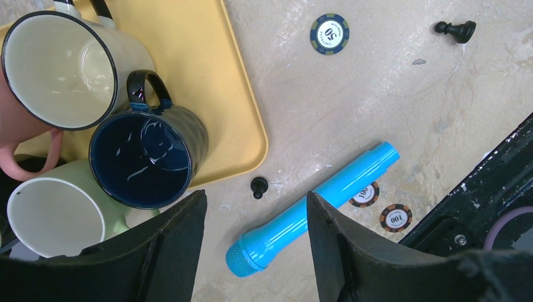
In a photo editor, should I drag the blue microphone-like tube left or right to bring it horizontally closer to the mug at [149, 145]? left
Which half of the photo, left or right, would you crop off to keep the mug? right
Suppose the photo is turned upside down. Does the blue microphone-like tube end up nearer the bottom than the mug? no
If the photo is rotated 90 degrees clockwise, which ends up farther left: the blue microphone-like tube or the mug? the blue microphone-like tube
